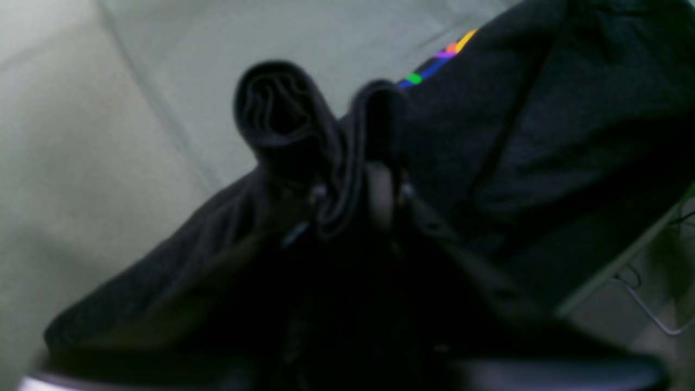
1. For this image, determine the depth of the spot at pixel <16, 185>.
19.6 centimeters
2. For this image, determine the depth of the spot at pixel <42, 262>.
18.2 centimeters
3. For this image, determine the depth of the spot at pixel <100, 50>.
21.8 centimeters
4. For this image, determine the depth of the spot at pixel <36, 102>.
21.0 centimeters
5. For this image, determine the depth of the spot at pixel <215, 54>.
21.3 centimeters
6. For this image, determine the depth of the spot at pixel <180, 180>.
19.2 centimeters
